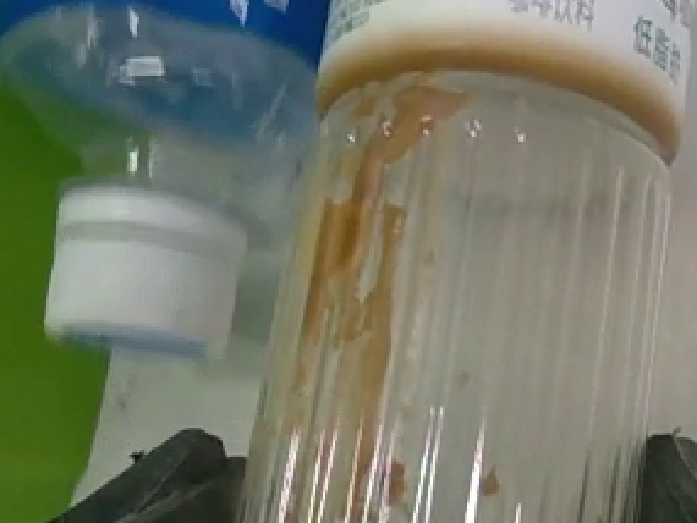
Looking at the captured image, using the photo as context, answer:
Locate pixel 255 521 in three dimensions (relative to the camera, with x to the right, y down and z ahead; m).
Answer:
(-0.010, 0.030, 0.122)

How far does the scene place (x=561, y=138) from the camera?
12.4cm

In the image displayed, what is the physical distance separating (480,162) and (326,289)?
23 mm

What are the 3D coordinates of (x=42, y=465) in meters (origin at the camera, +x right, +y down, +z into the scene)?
(-0.060, 0.041, 0.217)

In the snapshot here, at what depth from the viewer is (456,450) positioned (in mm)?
114

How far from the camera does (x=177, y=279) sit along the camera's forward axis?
169 millimetres

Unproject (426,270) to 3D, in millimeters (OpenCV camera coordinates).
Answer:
(9, 1, 120)

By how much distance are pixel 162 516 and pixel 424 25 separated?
0.207 ft

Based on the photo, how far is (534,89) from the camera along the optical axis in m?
0.125

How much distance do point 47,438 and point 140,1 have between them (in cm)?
9.5

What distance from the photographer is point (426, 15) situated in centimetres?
12.7

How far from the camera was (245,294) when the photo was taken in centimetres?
19.7

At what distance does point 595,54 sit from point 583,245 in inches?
0.90

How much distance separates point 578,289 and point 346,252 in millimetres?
27

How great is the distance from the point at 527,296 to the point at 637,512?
0.031m

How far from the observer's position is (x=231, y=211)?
6.81 inches

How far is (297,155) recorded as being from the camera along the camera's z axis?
176mm

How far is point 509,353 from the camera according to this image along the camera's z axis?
4.60 inches
